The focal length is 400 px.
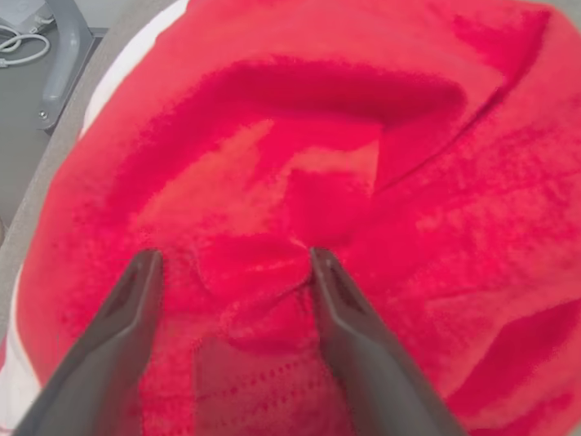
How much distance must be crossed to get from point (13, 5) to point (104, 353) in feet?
3.275

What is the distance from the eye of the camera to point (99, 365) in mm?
68

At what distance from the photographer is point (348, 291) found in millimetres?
91

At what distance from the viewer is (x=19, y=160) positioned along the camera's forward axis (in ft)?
2.032

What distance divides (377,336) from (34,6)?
0.986 metres

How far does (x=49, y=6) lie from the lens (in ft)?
1.823

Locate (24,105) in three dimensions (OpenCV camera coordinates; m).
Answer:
(-0.474, -0.200, 0.662)

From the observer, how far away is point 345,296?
0.300 feet

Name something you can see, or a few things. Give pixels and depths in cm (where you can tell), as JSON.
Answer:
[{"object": "grey metal leg", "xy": [67, 39], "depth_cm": 61.5}, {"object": "garment", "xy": [412, 165]}]

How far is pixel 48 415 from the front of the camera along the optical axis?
5.8 cm

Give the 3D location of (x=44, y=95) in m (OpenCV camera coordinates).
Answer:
(-0.394, -0.197, 0.601)

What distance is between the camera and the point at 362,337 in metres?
0.079

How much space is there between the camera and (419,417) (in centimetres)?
6.5
